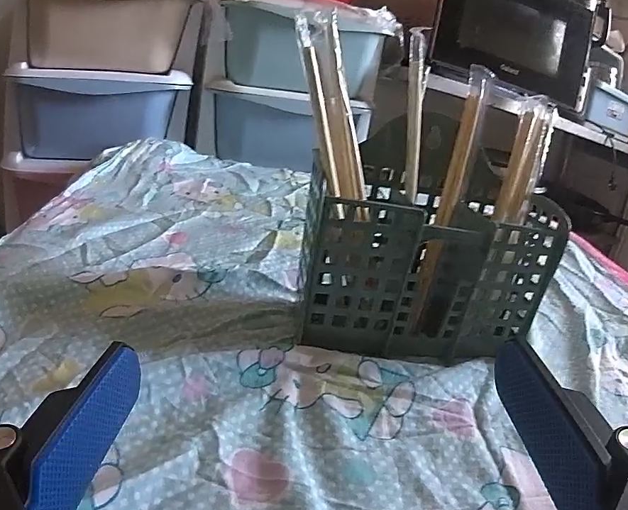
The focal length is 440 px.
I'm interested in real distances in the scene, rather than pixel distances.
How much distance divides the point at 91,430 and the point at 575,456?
0.100 metres

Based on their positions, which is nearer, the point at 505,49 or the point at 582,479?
the point at 582,479

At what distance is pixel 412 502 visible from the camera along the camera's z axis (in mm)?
182

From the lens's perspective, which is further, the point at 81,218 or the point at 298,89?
the point at 298,89

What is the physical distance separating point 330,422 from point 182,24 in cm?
71.4

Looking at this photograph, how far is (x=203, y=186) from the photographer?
54.3cm

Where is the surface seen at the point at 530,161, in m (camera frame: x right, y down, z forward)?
(0.169, -0.071, 0.305)

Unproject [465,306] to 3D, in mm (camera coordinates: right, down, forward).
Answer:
(102, 36, 281)

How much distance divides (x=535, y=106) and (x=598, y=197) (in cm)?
152.6

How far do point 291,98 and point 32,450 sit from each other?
747 mm

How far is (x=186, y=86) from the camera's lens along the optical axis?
69.9cm

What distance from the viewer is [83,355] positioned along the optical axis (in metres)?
0.228

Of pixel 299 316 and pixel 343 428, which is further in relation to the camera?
pixel 299 316

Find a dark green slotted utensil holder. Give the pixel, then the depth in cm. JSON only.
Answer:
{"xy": [429, 275], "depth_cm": 27.2}

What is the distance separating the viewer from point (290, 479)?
0.185 metres

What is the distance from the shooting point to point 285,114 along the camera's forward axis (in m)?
0.765

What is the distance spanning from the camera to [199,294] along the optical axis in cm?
31.2

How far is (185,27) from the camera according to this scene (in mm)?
689

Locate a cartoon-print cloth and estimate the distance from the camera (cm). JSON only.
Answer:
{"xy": [298, 481], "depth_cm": 18.5}
